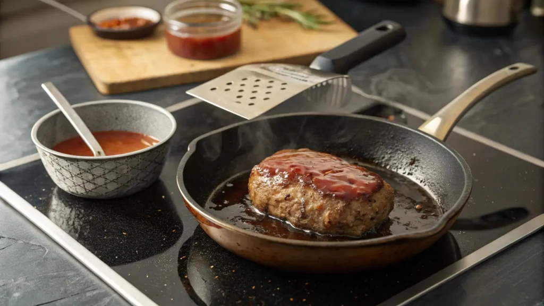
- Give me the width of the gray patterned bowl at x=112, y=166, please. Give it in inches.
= 4.6
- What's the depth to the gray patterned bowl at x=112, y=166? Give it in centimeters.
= 82.6
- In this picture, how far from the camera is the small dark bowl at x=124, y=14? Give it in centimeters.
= 124.4
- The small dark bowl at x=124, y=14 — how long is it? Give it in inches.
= 3.8
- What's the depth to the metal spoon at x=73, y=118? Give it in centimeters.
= 87.4
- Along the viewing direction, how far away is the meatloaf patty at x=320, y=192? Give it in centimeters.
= 77.1
